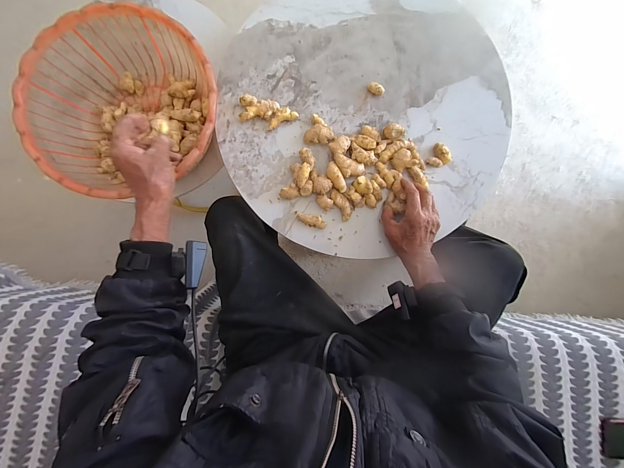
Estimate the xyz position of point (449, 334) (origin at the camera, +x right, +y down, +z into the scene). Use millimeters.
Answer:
(189, 139, 365)

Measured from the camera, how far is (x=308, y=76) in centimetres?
52.8

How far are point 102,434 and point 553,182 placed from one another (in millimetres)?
1362

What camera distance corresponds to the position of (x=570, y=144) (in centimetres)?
100.3

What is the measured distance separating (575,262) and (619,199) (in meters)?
0.286

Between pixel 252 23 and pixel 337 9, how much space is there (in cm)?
17.2

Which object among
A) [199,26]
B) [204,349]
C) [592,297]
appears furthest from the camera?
[592,297]

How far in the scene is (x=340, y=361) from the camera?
16.52 inches

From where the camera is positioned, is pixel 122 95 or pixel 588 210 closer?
pixel 122 95

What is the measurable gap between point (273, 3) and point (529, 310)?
117.7 cm

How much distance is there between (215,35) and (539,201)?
118.1cm

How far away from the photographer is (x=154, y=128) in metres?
0.418

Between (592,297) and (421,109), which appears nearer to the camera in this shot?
(421,109)

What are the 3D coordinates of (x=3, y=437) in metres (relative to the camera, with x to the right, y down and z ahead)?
(-0.621, 0.410, 0.533)

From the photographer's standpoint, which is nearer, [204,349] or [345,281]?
[204,349]

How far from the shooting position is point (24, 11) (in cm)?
92.5

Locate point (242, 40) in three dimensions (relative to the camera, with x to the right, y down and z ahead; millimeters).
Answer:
(-139, -384, 526)

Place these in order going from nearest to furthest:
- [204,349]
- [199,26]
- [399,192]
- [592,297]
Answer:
[399,192] → [204,349] → [199,26] → [592,297]

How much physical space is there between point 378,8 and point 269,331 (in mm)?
672

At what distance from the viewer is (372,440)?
0.831 ft

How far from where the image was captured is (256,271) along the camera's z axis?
50.8 cm

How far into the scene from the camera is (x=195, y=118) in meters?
0.538

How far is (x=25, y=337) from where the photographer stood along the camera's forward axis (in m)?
0.544
